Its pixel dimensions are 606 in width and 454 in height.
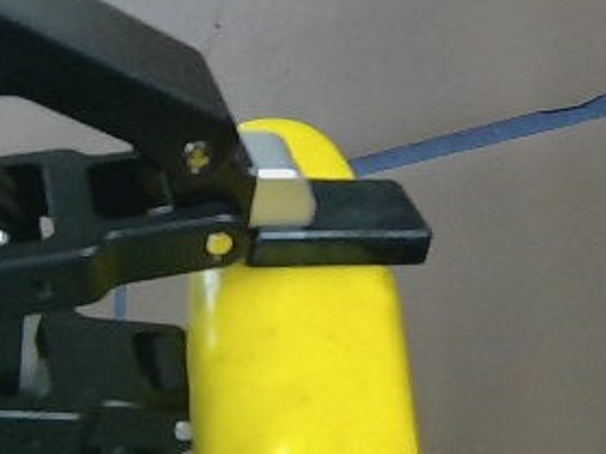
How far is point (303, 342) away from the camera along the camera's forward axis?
19.3 cm

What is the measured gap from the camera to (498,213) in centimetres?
43.5

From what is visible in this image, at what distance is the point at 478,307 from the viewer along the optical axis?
433mm

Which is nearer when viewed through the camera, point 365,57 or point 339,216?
point 339,216

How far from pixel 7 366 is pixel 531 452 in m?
0.266

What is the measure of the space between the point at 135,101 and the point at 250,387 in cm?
5.8

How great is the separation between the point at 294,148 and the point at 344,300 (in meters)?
0.039

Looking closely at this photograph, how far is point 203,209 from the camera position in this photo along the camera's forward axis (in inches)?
7.44

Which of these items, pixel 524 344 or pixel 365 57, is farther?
pixel 365 57

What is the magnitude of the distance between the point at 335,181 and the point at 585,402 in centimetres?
22.5

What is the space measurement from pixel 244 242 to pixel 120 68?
41mm

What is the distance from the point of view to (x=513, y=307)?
421 mm

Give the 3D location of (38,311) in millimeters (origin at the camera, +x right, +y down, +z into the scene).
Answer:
(-48, 15, 184)

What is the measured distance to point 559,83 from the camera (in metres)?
0.427

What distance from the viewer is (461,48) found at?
0.467 meters

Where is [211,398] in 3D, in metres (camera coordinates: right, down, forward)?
(-0.017, 0.033, 0.194)

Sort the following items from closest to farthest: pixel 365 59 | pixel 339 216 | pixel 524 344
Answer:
pixel 339 216 < pixel 524 344 < pixel 365 59

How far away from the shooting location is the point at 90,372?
206 millimetres

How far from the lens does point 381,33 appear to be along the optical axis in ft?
1.651

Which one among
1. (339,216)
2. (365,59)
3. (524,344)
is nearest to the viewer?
(339,216)

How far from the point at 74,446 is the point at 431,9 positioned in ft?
1.111

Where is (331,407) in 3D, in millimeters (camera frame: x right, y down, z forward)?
(5, 34, 188)
